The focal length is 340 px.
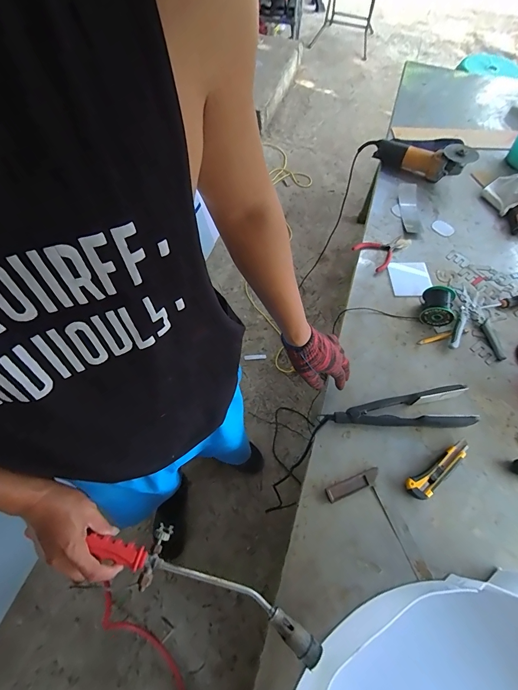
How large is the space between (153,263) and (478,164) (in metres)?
1.266

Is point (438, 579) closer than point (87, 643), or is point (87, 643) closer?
point (438, 579)

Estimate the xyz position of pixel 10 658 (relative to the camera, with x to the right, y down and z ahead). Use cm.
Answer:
(-79.1, 99.9, 107.5)

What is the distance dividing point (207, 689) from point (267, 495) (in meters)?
0.589

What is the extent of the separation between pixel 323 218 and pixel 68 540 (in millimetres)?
2053

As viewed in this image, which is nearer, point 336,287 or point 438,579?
point 438,579

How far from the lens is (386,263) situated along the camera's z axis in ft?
2.937

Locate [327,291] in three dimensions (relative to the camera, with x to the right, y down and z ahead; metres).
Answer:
(0.378, -0.292, 1.854)

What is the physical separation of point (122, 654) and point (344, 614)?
38.13 inches

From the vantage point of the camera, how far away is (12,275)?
20.4cm

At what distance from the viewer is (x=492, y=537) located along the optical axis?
606mm

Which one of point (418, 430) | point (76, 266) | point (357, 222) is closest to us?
point (76, 266)

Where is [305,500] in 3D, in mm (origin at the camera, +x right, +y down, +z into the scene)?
(86, 290, 630)

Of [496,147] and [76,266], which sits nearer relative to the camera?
[76,266]

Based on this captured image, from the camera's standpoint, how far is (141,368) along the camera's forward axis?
1.021ft

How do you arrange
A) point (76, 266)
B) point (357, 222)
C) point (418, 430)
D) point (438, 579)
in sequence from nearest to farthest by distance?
1. point (76, 266)
2. point (438, 579)
3. point (418, 430)
4. point (357, 222)

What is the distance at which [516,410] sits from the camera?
0.715 meters

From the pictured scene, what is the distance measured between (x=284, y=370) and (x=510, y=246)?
36.78 inches

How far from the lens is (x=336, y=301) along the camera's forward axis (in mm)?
1817

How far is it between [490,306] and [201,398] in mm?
776

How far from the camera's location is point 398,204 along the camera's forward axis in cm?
98.0

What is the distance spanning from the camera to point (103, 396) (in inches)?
12.07

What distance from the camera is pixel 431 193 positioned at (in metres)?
1.001
